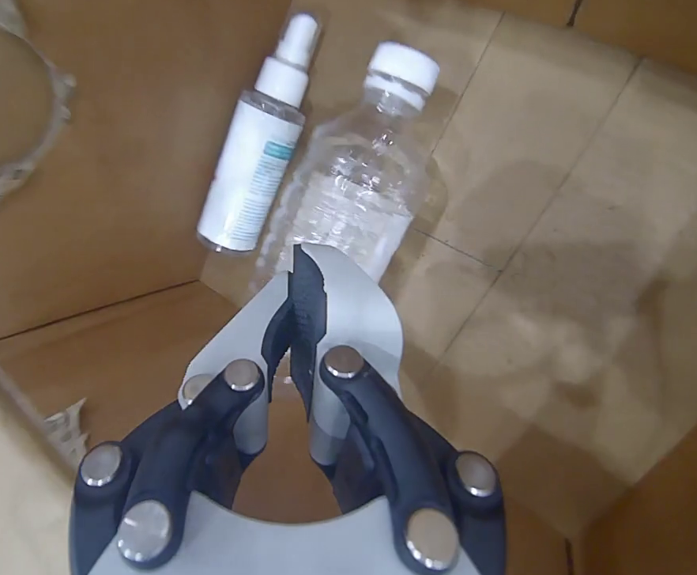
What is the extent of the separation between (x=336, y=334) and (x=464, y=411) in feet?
0.54

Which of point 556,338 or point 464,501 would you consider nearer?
point 464,501

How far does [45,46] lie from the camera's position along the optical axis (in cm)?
11.5

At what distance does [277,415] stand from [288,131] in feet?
0.52

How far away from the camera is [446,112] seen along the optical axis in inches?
7.64

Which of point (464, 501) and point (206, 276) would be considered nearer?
point (464, 501)

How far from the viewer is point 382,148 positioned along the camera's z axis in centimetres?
18.6

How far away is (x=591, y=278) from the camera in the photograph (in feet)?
0.63

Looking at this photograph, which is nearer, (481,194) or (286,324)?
(286,324)

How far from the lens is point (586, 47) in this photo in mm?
170

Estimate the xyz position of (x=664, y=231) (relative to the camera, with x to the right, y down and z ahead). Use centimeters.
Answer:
(14.0, -2.5, 17.6)

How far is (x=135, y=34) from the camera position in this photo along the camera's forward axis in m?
0.14

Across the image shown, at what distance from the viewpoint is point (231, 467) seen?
84 mm

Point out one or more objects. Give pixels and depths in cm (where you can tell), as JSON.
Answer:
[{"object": "white spray bottle", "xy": [259, 148], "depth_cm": 20.2}, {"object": "clear water bottle", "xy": [359, 178]}]

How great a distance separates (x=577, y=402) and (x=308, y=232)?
16.5 cm

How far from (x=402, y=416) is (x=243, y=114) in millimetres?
180

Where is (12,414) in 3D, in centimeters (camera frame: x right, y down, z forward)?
(-14.1, 5.4, 13.9)

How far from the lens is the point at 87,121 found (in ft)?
0.47
